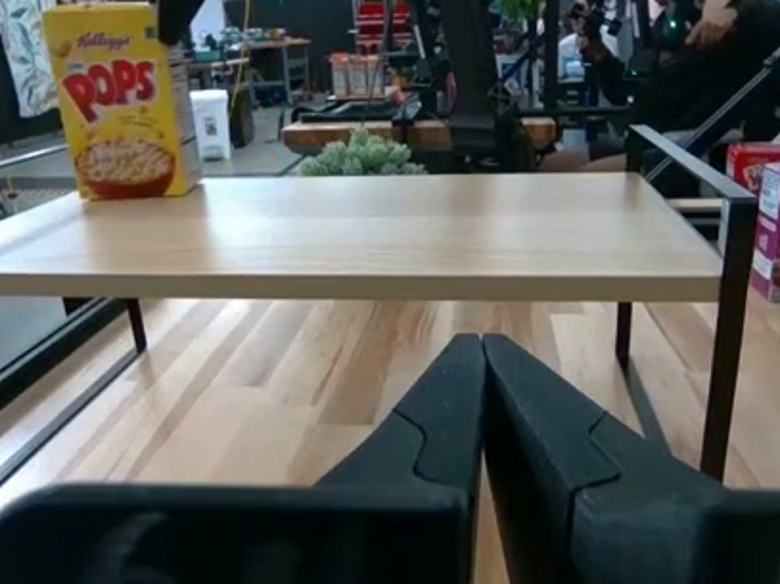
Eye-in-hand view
Question: From where the camera stands, is the red box at (752, 156) or the yellow box at (121, 75) closer?
Answer: yellow box

Question: Can I get the width of the yellow box at (121, 75), in mm?
Answer: 73

Question: What is the real-world size of the yellow box at (121, 75) at its longest, in mm?
Answer: 120

